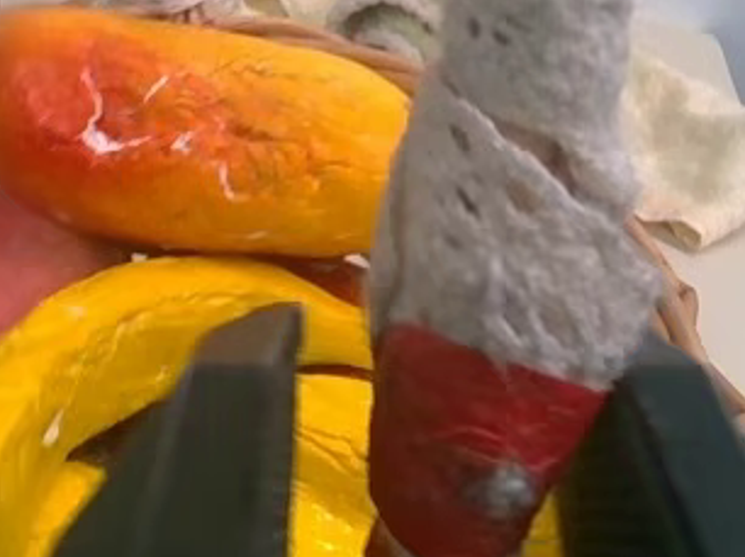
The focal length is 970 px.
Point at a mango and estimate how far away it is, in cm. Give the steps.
Position in the image: (142, 132)
Edge pixels: (162, 246), (199, 27)
Size in pixels = sqrt((199 - 162)^2 + (246 - 27)^2) = 222 px
Actual size: about 5.0 cm
Depth = focal length * actual size / size in pixels = 970 * 5.0 / 222 = 21.8 cm
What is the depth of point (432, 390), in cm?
7.0
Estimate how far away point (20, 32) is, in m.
0.20
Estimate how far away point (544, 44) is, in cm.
6.5
